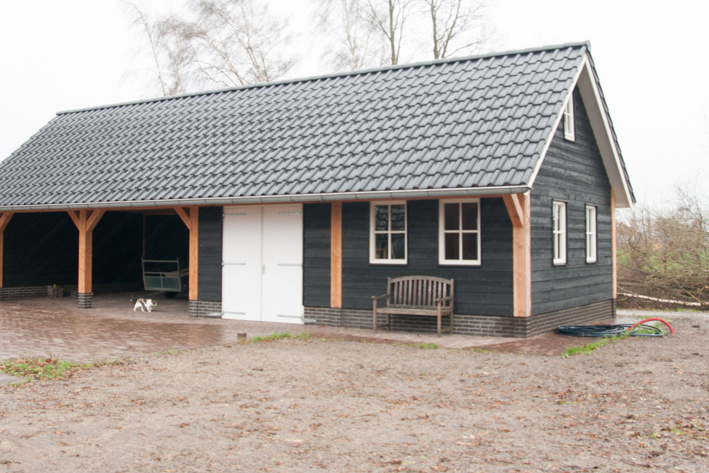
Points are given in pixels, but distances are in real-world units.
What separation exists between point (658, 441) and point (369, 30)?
2620 cm

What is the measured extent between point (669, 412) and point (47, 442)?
19.0 ft

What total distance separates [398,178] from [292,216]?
2883 millimetres

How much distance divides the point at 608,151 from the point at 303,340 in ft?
28.2

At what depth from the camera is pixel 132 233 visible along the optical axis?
2406cm

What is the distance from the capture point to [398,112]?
16.2m

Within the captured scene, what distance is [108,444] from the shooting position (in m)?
6.70

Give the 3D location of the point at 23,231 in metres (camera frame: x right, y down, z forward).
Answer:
(-9.13, -0.14, 21.85)

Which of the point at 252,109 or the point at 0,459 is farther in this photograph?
the point at 252,109

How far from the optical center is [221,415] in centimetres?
775

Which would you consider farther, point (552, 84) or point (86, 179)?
point (86, 179)

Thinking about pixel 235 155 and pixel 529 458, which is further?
pixel 235 155

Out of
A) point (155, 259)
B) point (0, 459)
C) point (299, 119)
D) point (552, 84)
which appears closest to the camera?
point (0, 459)

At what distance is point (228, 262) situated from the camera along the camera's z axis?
16.9m

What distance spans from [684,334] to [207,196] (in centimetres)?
954

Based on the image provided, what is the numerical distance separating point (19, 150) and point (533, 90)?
15041 millimetres

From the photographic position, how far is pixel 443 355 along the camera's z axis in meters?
11.8

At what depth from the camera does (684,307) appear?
869 inches

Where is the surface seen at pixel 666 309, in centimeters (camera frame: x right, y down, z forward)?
(846, 194, 2207)

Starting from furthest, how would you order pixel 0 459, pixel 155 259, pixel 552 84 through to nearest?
pixel 155 259, pixel 552 84, pixel 0 459

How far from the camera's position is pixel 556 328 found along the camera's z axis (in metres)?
14.9

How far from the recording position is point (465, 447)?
6698 mm

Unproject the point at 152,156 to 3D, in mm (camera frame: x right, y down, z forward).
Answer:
(-4823, -1904, 18908)
